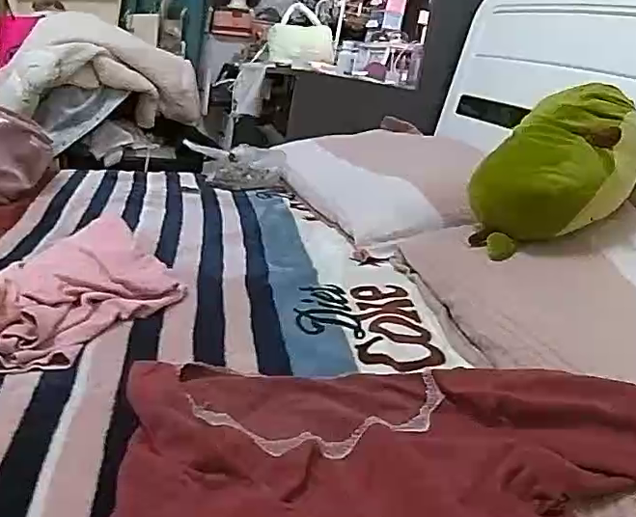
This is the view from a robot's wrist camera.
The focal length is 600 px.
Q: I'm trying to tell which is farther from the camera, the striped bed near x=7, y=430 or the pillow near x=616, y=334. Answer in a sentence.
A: The pillow is further.
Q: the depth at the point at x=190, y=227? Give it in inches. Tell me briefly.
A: Roughly 37.6 inches.
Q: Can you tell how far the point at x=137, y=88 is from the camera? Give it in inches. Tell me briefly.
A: About 69.8 inches from the camera.
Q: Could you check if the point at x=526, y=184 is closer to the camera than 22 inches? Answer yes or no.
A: No
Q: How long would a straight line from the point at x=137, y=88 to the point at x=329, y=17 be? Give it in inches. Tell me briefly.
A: About 35.9 inches.
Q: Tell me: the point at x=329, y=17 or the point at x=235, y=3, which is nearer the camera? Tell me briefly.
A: The point at x=329, y=17, by the look of it.
